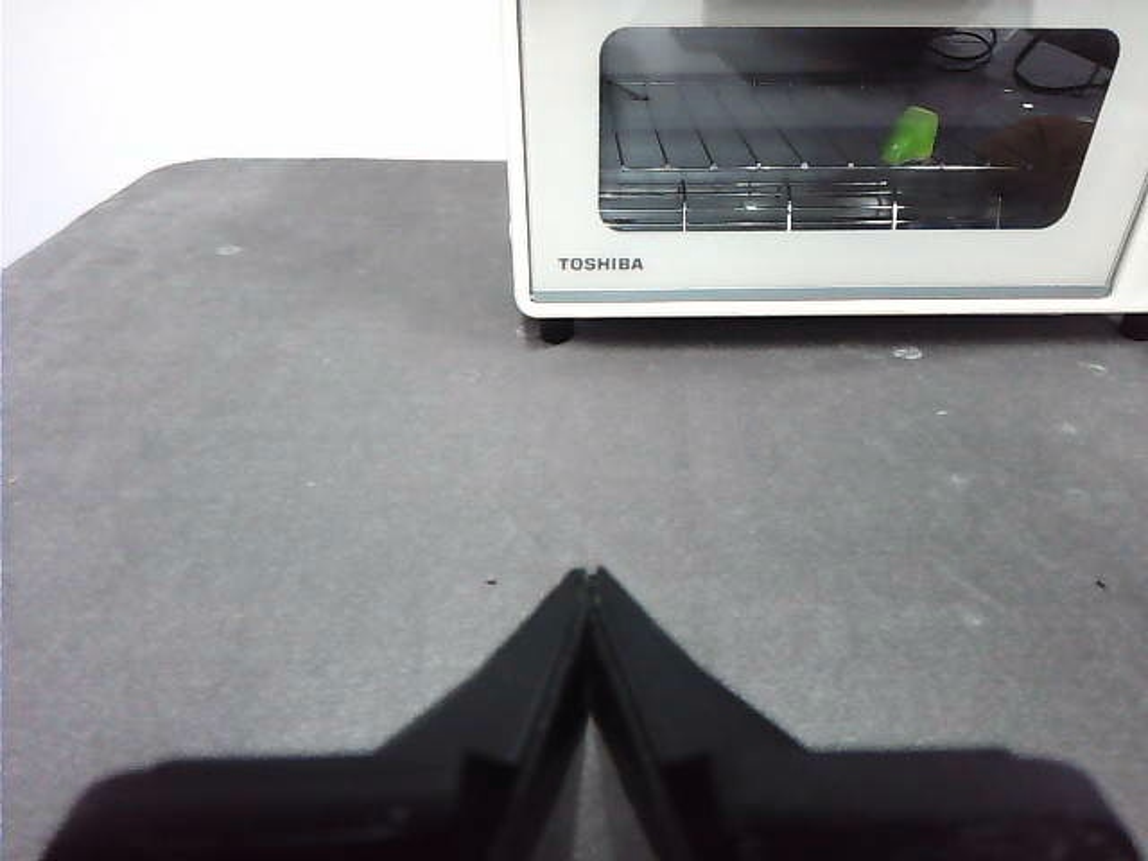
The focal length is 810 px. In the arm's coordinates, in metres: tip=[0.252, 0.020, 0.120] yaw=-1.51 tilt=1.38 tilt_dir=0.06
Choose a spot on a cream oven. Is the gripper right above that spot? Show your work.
Cream oven: pixel (707, 205)
Spot straight below the gripper: below the picture
Error right in the picture: about 0.056 m
Error up in the picture: about 0.285 m
Picture right, in the arm's axes = (cos(yaw), sin(yaw)) = (cos(-1.51), sin(-1.51)) = (0.061, -0.998)
Picture up, in the arm's axes = (-sin(yaw), cos(yaw)) = (0.998, 0.061)
Move = error right * picture right + error up * picture up = 0.056 * (0.061, -0.998) + 0.285 * (0.998, 0.061) = (0.288, -0.039) m
Target = tip + move = (0.252, 0.020) + (0.288, -0.039) = (0.540, -0.019) m
Length of the move = sqrt(0.288^2 + (-0.039)^2) = 0.291 m
Lined up (within 0.02 m)? 0.291 >= 0.02, so no
